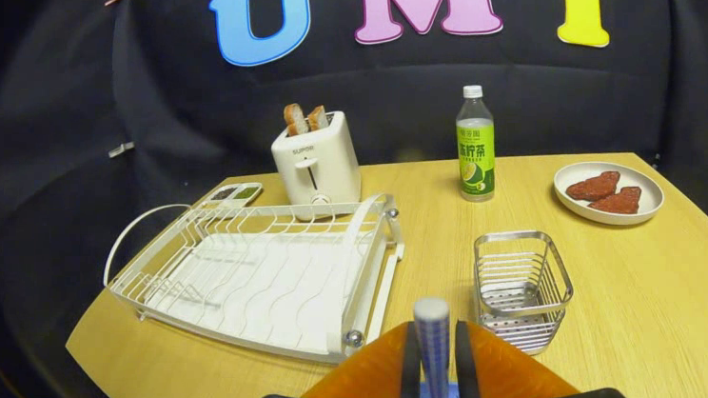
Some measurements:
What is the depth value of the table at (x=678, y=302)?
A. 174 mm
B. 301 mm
A
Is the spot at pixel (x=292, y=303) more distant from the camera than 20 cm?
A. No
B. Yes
B
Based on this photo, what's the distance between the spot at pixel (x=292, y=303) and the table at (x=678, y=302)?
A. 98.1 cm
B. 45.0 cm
B
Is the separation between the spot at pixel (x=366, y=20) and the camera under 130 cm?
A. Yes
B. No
A
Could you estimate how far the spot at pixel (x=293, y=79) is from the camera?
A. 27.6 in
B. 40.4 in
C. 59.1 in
A
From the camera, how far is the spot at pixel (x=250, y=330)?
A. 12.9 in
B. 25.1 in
A
